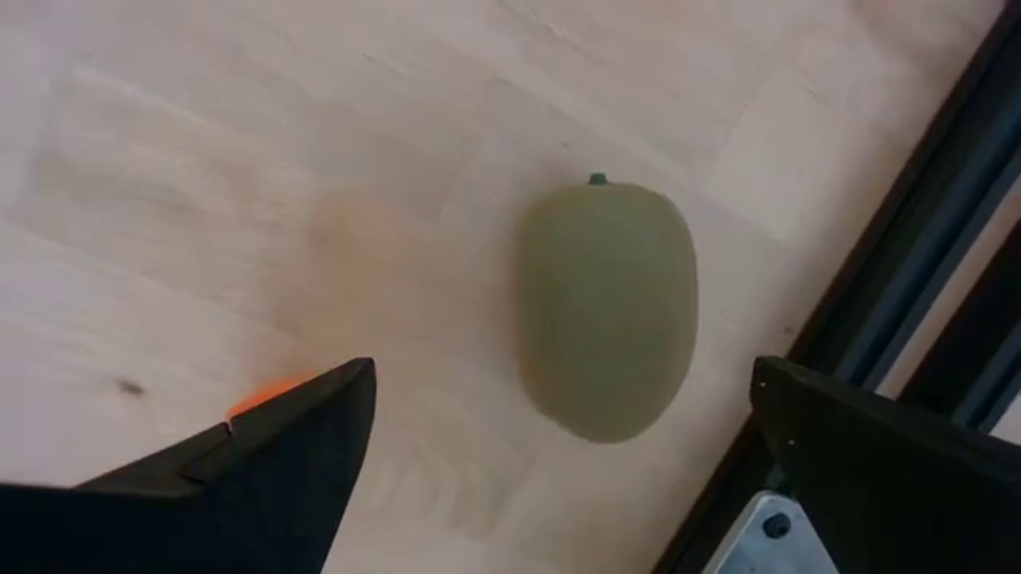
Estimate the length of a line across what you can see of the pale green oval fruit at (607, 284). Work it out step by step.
Physical size ≈ 7.5 cm
Edges: (607, 184), (607, 440)
Apparent size = 440 - 184 = 256 px
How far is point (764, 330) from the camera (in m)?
0.18
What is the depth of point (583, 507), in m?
0.19
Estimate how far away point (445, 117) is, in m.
0.15
